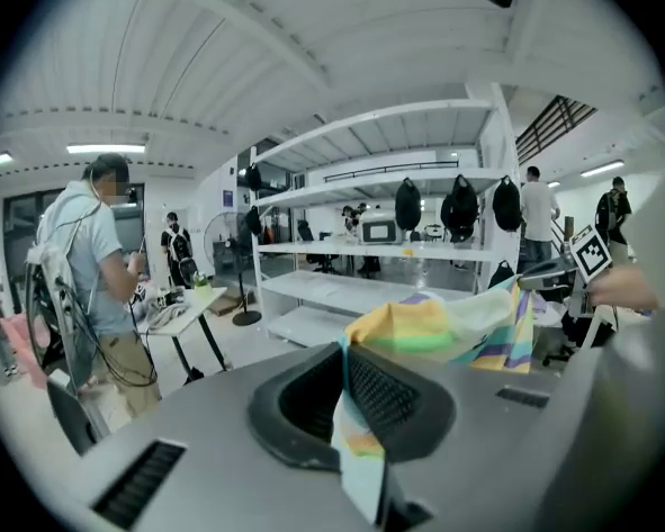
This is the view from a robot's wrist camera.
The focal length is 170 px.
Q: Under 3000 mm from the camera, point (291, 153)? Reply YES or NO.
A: YES.
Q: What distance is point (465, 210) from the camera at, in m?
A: Approximately 0.629 m.
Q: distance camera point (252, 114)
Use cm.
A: Approximately 176.3 cm.
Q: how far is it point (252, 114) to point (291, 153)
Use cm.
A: Approximately 140.7 cm.
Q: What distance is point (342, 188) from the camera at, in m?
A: Approximately 1.017 m.
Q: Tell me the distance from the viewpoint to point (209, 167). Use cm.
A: Approximately 290.6 cm.
